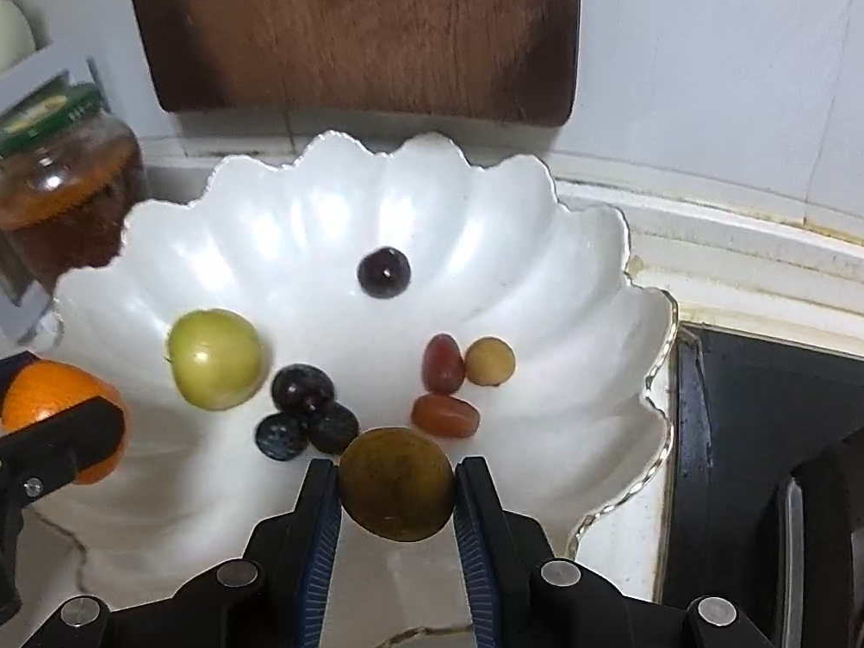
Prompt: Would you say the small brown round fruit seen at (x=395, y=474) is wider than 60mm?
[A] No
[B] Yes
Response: [A]

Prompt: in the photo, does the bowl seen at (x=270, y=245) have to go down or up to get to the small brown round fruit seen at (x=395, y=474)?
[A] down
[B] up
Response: [A]

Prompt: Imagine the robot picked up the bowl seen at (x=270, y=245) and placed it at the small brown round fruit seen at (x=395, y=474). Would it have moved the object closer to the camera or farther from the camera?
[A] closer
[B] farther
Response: [A]

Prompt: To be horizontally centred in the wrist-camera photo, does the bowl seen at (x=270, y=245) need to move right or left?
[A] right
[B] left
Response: [A]

